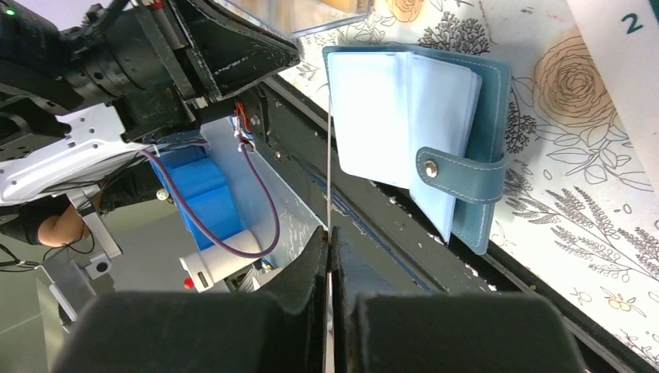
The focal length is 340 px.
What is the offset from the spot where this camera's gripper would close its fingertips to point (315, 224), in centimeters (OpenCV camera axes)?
(-2.2, 2.6, 29.5)

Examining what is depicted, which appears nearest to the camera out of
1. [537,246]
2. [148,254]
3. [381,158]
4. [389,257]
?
[537,246]

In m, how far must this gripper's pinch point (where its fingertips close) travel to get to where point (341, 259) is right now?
0.05

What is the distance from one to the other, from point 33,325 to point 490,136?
12.863ft

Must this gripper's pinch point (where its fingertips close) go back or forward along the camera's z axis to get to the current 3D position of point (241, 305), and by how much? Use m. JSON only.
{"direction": "back", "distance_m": 0.116}

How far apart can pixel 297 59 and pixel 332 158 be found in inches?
3.93

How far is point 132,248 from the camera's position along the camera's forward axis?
2210 mm

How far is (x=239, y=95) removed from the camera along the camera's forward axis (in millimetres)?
459

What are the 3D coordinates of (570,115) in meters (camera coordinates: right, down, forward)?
(0.107, -0.034, 0.149)

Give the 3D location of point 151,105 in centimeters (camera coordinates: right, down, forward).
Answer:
(-21.8, -10.2, 40.0)

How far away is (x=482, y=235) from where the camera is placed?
7.08 inches

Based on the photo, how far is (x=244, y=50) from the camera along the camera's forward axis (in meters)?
0.28

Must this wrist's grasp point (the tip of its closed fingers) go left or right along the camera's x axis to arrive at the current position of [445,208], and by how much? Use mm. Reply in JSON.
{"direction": "right", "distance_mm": 64}

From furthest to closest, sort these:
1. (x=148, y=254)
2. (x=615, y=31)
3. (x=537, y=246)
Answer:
1. (x=148, y=254)
2. (x=537, y=246)
3. (x=615, y=31)

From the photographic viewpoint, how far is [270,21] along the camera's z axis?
0.33m

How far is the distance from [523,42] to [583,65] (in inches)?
1.09

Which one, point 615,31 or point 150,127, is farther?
point 150,127

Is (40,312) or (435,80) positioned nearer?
(435,80)

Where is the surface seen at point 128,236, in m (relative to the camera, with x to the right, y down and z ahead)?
(-1.388, 0.314, 2.268)

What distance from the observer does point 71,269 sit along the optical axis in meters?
0.73

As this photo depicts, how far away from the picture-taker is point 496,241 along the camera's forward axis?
0.21m

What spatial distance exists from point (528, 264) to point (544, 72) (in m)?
0.11

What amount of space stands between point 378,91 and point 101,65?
0.21 m

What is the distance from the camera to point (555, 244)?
0.18 metres

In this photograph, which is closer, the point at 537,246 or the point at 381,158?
the point at 537,246

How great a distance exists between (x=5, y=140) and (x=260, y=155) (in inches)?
11.61

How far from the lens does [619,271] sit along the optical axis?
15.9 cm
